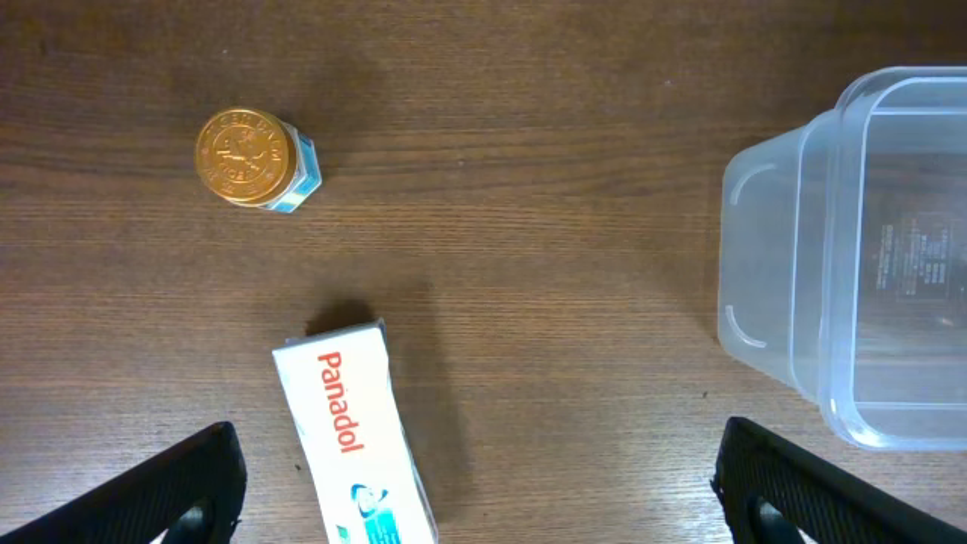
(1) Is the container at (843, 271) beyond where the jaws end up after a 1 inch advance along their pointing direction? True or false?
Solution: True
(2) How much left-right adjustment before the fingers are lined up with the container at (843, 271)? Round it. Say it as you would aloud.
Solution: Right by five inches
